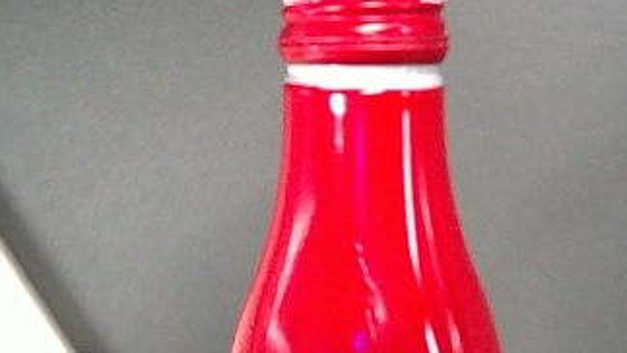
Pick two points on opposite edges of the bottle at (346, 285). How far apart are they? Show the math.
Physical span ~ 3.8 cm
Edges: (251, 285), (480, 285)
Span in pixels = 480 - 251 = 229 px
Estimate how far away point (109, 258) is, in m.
0.303
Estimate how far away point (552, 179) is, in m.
0.304
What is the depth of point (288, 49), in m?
0.118
